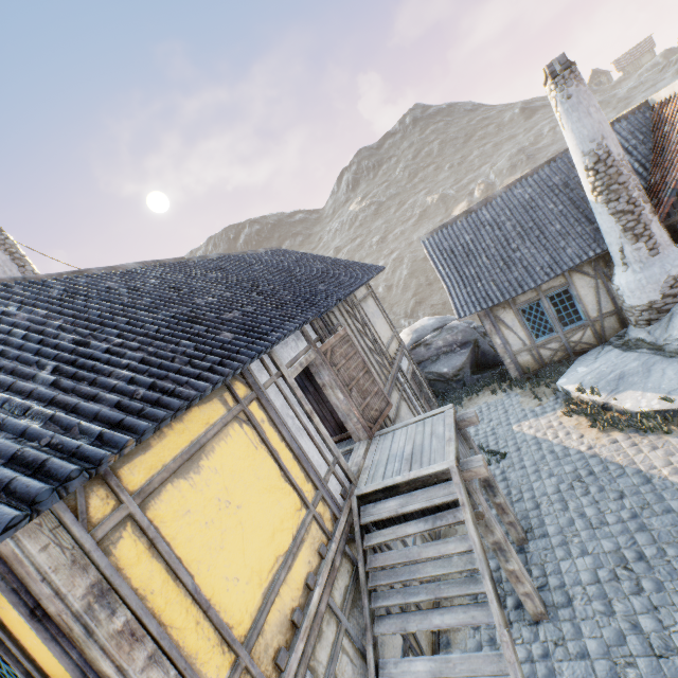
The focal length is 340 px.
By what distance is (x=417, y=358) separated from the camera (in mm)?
14430

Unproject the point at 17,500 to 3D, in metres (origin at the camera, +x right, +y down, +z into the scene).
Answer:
(-1.89, 0.95, 2.00)

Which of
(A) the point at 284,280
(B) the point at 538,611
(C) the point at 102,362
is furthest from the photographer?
(A) the point at 284,280

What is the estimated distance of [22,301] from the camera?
480 cm

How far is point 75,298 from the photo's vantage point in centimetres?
524

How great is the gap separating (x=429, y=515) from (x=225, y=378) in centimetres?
342

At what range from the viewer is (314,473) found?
5125mm

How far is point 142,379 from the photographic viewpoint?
3.31 m

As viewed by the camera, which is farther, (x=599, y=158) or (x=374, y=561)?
(x=599, y=158)

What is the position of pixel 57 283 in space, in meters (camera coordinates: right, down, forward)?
(-4.81, -0.95, 5.80)

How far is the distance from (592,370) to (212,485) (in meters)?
10.5

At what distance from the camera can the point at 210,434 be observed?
389 cm

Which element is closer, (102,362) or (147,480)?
(147,480)

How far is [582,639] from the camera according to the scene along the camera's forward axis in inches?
191

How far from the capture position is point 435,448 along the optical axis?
18.1 feet

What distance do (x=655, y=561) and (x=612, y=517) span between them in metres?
0.95

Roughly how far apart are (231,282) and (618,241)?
10.1 m

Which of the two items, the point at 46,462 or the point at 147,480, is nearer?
the point at 46,462

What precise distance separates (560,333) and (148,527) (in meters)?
12.2

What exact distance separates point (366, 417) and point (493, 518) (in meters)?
2.86

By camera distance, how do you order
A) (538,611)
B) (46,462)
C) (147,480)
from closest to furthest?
(46,462), (147,480), (538,611)

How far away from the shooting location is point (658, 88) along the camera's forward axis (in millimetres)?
49500

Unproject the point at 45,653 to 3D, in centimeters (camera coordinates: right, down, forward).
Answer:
(-222, 238, 256)
